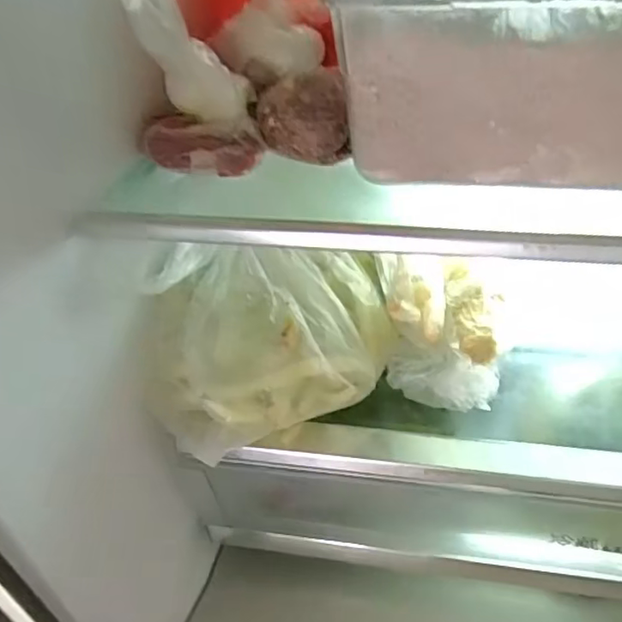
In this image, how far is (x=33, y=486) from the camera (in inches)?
13.73

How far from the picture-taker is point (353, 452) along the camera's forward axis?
1.450 feet

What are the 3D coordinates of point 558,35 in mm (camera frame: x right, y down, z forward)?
(114, -124, 274)

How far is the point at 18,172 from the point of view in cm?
34.1

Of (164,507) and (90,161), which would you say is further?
(164,507)

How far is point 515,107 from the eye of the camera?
0.982ft

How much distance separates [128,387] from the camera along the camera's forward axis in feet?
1.373

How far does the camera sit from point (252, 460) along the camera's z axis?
413mm

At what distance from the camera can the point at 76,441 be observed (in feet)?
1.246

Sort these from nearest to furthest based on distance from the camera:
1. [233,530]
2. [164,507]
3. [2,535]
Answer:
[2,535] < [164,507] < [233,530]

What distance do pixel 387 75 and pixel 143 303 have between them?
0.722ft

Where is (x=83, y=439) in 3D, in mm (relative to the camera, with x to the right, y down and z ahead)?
(-144, 84, 386)

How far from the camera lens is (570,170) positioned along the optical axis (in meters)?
0.309

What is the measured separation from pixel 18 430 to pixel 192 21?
30.5 centimetres

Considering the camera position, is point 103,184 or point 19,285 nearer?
point 19,285

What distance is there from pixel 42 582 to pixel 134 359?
0.151 metres

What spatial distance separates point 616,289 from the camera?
0.581m

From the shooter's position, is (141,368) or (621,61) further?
(141,368)

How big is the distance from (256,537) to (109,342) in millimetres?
276

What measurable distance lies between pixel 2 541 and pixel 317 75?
0.330 meters

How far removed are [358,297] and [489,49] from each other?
20.5cm

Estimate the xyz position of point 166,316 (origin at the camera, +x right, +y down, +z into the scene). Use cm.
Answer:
(-9.7, 0.6, 41.4)

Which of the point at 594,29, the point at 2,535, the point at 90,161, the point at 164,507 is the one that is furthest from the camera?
the point at 164,507
